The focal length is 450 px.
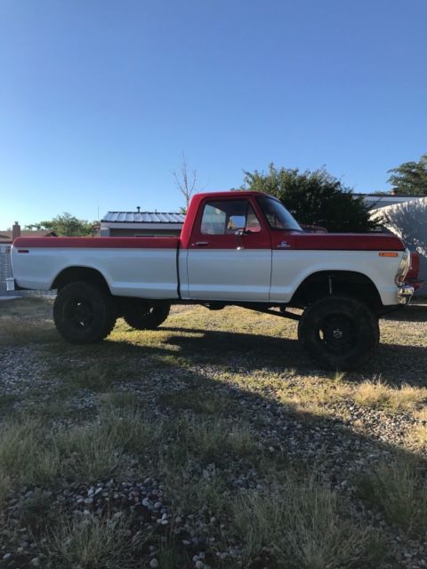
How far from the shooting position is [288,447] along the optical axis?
347 centimetres

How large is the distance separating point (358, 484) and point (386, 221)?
43.5 feet

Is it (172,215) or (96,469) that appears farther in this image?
(172,215)

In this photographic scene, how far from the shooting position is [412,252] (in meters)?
5.82

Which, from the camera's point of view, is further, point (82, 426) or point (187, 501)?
point (82, 426)

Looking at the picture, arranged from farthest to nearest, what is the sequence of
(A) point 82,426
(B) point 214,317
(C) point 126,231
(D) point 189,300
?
(C) point 126,231, (B) point 214,317, (D) point 189,300, (A) point 82,426

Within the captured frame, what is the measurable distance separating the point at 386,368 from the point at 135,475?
12.8 ft

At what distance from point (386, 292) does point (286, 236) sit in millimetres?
1366

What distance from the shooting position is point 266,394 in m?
4.68

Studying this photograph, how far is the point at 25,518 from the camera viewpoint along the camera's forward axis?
256 centimetres

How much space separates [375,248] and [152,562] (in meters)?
4.12

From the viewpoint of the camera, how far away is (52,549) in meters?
2.32

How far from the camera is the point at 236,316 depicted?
10125 millimetres

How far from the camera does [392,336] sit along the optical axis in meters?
7.85

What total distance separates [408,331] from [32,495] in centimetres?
741

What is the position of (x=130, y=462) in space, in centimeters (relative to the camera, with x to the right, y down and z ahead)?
(-59, 127, 316)

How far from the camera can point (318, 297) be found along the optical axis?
6.03 meters

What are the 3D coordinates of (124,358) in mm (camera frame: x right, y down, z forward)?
(-1208, 1014, 6082)

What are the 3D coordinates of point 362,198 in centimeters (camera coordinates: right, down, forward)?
(483, -278, 1443)

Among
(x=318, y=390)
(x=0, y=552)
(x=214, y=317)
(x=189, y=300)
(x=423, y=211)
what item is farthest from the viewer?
(x=423, y=211)

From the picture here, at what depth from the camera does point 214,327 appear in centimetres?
870

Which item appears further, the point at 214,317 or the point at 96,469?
the point at 214,317

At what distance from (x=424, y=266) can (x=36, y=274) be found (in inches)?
448
